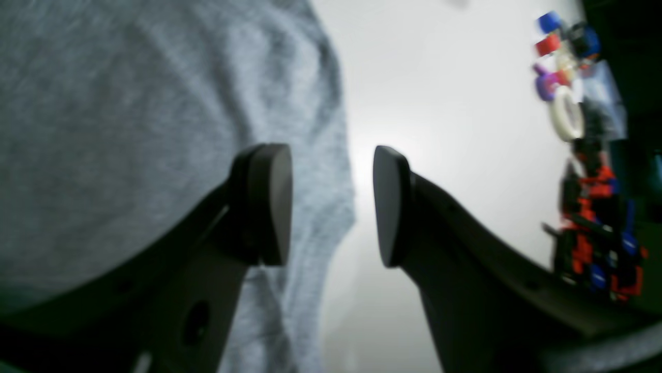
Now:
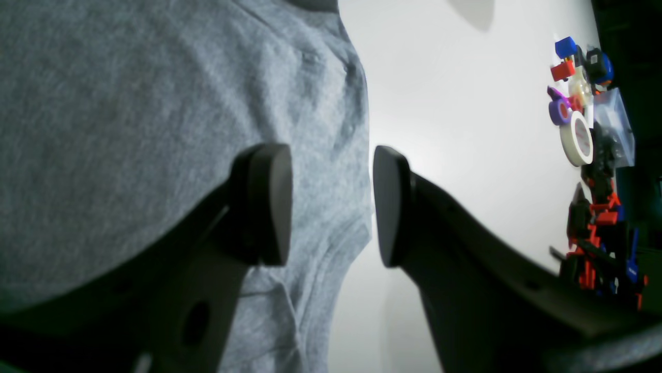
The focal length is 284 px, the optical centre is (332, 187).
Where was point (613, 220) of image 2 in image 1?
[605, 193]
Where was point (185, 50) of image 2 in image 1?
[146, 37]
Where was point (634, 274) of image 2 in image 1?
[631, 247]
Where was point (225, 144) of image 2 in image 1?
[195, 132]
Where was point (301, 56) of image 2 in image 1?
[270, 39]
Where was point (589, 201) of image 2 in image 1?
[581, 175]
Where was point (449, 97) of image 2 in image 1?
[430, 76]
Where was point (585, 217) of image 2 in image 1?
[575, 191]
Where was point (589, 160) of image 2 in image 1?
[579, 135]
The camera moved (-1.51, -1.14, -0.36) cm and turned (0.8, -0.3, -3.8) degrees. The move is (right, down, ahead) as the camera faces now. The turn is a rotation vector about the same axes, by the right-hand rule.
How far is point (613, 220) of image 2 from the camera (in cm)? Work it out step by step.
In image 1: (605, 193)
Lens distortion: small
Corrected for the turn = (605, 193) rotated by (-0.8, 0.3, 3.8) degrees = (607, 215)
Shift in x = 607 − 613 = -6 px, too small to triangulate
Depth ≈ 52.6 cm
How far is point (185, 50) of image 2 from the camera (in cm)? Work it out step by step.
In image 1: (146, 37)
Lens distortion: small
Corrected for the turn = (146, 37) rotated by (-0.8, 0.3, 3.8) degrees = (160, 31)
Shift in x = 160 − 185 = -25 px
Pixels from centre = 160 − 332 = -172 px
Depth = (focal length × move right − pixels from centre × move ahead) ÷ shift = (284 × (-1.51) − (-172) × (-0.36)) ÷ (-25) = (-428.84 − 61.92) ÷ (-25) = -490.76 ÷ (-25) = 19.6 cm
